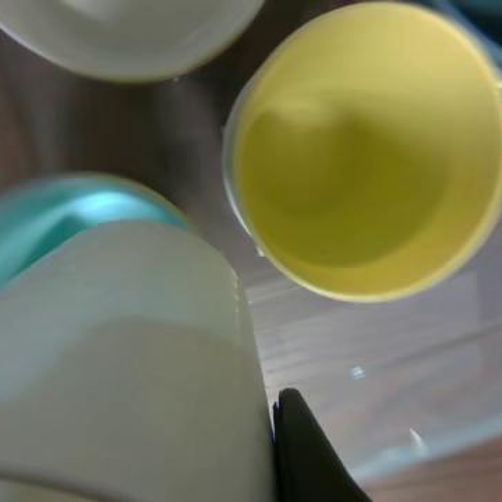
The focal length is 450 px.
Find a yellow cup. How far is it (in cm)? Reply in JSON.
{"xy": [366, 145], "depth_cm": 19.2}
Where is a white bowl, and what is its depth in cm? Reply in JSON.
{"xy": [116, 21], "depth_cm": 19.8}
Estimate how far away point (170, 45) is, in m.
0.196
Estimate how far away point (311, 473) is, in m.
0.061
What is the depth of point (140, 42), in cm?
19.7
